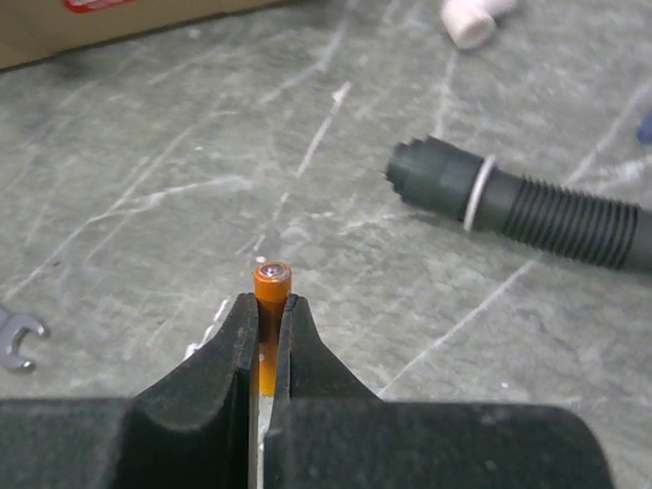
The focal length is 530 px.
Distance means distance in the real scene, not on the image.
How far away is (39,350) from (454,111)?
407 millimetres

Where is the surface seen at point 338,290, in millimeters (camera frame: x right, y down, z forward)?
(9, 35, 404)

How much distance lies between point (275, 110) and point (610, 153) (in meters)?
0.27

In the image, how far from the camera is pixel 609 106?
41.1 cm

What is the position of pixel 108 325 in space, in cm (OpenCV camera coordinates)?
(-18.5, 6.9, 43.4)

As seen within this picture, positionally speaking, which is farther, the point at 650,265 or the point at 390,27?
the point at 390,27

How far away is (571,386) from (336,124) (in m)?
0.27

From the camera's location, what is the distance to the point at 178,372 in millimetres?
87

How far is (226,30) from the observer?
1.690 ft

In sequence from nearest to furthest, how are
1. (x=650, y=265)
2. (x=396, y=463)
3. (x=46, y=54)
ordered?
(x=396, y=463)
(x=650, y=265)
(x=46, y=54)

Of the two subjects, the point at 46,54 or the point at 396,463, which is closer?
the point at 396,463

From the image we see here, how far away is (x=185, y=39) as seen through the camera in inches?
20.56

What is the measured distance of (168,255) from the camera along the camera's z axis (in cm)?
44.4

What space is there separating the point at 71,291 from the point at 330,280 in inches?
9.15

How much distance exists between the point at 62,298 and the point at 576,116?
17.84 inches

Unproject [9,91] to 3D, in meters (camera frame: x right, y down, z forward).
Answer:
(-0.349, -0.169, 0.550)

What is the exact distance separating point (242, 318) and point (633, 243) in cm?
29.9

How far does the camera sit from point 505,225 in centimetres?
35.8

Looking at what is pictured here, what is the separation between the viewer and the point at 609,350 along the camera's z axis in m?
0.36

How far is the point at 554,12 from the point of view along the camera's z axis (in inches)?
17.62

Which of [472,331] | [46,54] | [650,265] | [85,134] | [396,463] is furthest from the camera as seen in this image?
[46,54]

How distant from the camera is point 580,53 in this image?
430 millimetres

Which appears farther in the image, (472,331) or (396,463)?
(472,331)
